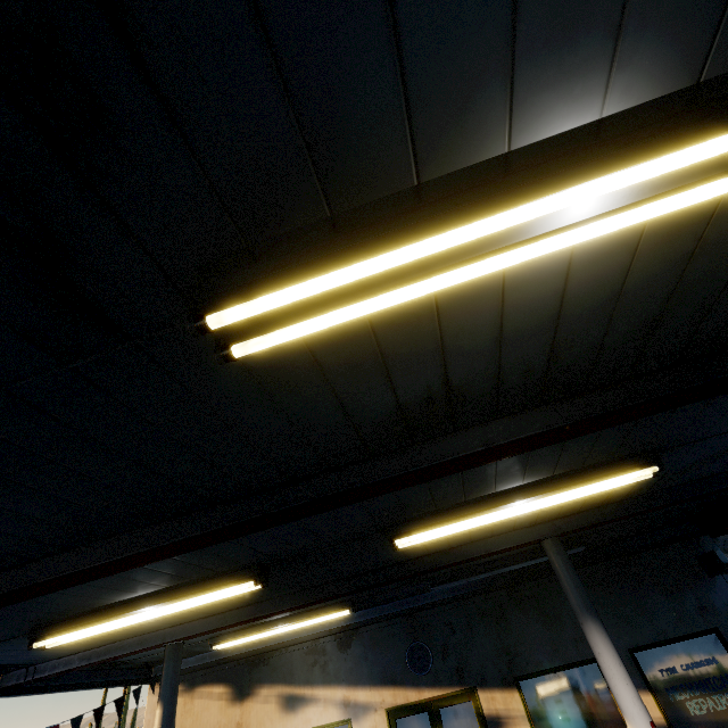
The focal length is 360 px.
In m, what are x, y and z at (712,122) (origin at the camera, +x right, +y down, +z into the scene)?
(1.16, -0.81, 1.22)

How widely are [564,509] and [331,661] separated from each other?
6.73 meters

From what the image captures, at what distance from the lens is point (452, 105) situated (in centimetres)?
114

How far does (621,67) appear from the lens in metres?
1.15

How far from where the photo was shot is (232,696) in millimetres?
8391

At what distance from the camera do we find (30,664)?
603 cm

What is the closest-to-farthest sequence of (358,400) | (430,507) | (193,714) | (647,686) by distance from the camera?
(358,400) → (430,507) → (647,686) → (193,714)

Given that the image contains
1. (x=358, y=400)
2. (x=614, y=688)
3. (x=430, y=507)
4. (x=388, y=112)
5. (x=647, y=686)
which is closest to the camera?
(x=388, y=112)

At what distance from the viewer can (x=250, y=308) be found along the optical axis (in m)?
1.31

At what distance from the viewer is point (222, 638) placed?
7316 mm

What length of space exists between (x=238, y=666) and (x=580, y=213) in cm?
1137

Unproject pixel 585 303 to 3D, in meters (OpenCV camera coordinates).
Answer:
(1.19, -0.33, 1.95)

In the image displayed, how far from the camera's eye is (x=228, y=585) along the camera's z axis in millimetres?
4316

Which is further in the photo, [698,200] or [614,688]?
[614,688]

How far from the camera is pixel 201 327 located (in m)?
1.32

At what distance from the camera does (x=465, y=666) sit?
7668 mm

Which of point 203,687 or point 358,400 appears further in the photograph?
point 203,687

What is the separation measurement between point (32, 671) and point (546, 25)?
9.98m

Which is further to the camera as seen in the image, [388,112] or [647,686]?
[647,686]

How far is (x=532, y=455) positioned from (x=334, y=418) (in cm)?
215

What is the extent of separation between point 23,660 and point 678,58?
9.67m

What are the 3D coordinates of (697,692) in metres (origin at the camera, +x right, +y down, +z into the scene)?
(6.12, 6.01, 6.67)

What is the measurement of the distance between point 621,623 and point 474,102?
10.1 m
